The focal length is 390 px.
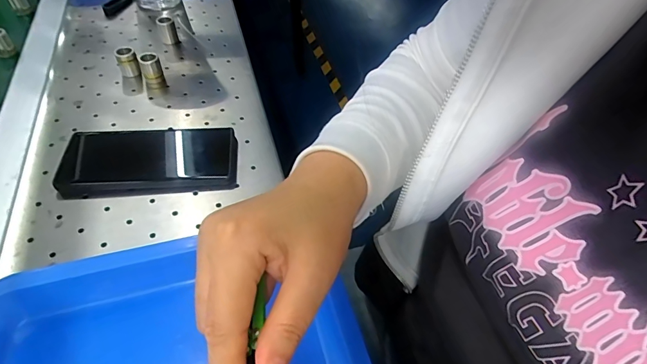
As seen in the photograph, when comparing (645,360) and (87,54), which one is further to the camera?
(87,54)

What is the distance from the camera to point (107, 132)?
1.326 feet

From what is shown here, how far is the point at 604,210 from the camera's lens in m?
0.187

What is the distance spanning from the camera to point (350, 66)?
6.062ft

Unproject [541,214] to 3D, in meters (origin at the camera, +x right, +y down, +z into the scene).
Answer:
(0.114, 0.017, 0.202)

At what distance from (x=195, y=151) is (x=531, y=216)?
0.992 ft

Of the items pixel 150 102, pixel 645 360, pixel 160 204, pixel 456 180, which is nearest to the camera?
pixel 645 360

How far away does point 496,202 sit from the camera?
8.69 inches

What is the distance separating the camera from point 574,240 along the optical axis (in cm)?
19.7

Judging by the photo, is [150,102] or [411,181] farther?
[150,102]

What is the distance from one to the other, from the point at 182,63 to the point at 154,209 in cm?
23.6

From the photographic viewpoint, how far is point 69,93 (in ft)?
1.472

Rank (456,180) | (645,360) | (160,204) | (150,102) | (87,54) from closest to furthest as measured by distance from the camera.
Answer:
(645,360) < (456,180) < (160,204) < (150,102) < (87,54)

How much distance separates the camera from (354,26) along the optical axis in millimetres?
2071

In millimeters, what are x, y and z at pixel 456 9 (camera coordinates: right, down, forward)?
(104, -135, 304)

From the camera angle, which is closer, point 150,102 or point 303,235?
point 303,235

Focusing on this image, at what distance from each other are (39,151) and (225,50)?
25.2cm

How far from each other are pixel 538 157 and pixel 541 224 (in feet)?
0.114

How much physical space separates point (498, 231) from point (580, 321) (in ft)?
0.184

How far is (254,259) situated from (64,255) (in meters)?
0.237

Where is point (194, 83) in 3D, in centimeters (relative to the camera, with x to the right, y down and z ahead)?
(-15.9, -12.2, 47.8)

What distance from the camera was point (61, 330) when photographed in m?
0.268

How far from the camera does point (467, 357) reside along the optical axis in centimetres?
27.5
